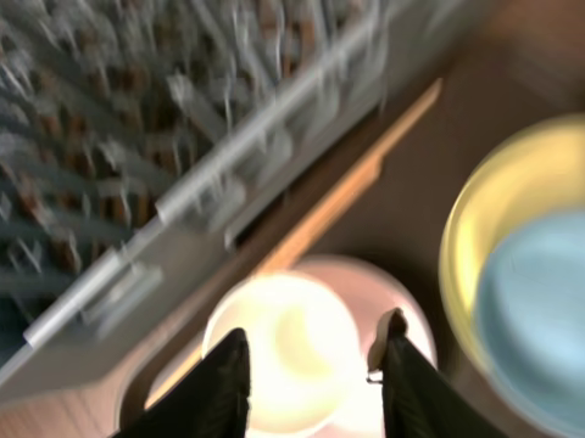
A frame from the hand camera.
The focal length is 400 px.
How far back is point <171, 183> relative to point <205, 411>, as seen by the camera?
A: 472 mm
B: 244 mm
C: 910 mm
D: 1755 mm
B
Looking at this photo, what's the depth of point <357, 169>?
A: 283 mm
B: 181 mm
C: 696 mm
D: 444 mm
A
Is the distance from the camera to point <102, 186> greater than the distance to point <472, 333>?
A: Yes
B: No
A
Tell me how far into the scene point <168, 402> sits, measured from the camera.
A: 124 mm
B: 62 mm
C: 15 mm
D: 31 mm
B
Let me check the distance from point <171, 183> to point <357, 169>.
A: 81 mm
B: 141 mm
B
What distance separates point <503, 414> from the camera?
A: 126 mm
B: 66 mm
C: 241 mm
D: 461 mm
C
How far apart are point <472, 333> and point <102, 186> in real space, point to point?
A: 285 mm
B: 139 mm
A
